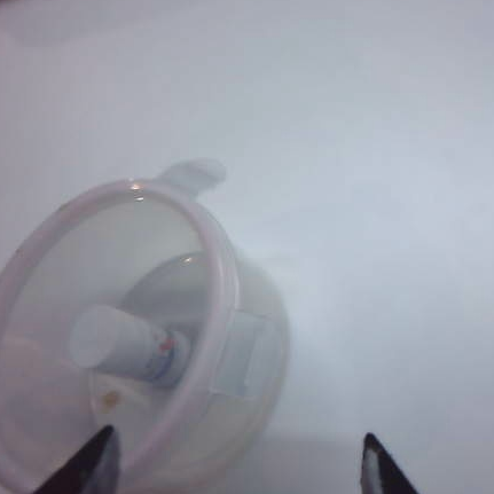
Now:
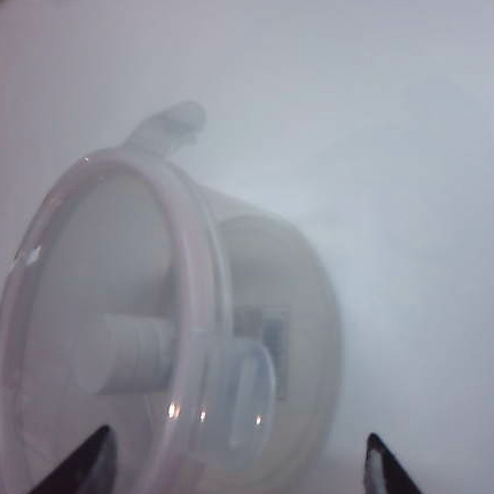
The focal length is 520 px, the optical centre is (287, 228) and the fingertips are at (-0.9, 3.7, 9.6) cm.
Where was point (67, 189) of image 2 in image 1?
[81, 204]
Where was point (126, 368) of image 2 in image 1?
[121, 347]
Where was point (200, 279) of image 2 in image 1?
[227, 273]
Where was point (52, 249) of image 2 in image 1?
[48, 251]
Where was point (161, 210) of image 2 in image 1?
[191, 229]
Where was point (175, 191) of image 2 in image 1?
[209, 218]
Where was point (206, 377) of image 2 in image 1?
[229, 337]
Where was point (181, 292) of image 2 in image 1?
[212, 280]
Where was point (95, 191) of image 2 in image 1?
[109, 210]
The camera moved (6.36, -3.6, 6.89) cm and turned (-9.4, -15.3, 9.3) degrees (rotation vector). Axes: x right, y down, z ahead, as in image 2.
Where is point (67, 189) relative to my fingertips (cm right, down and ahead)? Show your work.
Match in image 1: (81, 204)
Lens distortion: small
Without the rotation = (81, 204) rotated by (9.4, 15.3, -9.3) degrees = (219, 143)
Shift in x = 219 - 67 = 152 px
Pixels from centre = 219 - 287 = -68 px
Depth = (focal length * move right - pixels from centre * move ahead) / shift = (520 * 6.36 - (-68) * 6.89) / 152 = (3307.2 - (-468.52)) / 152 = 3775.72 / 152 = 24.8 cm
Right of the camera = (x - centre x) * depth / focal length = (67 - 287) * 24.8 / 520 = -10.5 cm
Down from the camera = (y - centre y) * depth / focal length = (189 - 228) * 24.8 / 520 = -1.9 cm
Offset = (right, down, depth) - fingertips = (-10.5, -1.9, 24.8) - (-0.9, 3.7, 9.6) = (-9.6, -5.6, 15.2) cm
Would the fingertips close on that exact spot? no
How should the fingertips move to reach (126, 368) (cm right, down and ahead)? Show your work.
Match in image 1: (121, 347)
Lens distortion: small
Without the rotation = (121, 347) rotated by (9.4, 15.3, -9.3) degrees = (280, 269)
Shift in x = 280 - 126 = 154 px
Pixels from centre = 280 - 287 = -7 px
Depth = (focal length * move right - pixels from centre * move ahead) / shift = (520 * 6.36 - (-7) * 6.89) / 154 = (3307.2 - (-48.23)) / 154 = 3355.43 / 154 = 21.8 cm
Right of the camera = (x - centre x) * depth / focal length = (126 - 287) * 21.8 / 520 = -6.7 cm
Down from the camera = (y - centre y) * depth / focal length = (368 - 228) * 21.8 / 520 = 5.9 cm
Offset = (right, down, depth) - fingertips = (-6.7, 5.9, 21.8) - (-0.9, 3.7, 9.6) = (-5.8, 2.2, 12.2) cm
Would the fingertips close on that exact spot? no
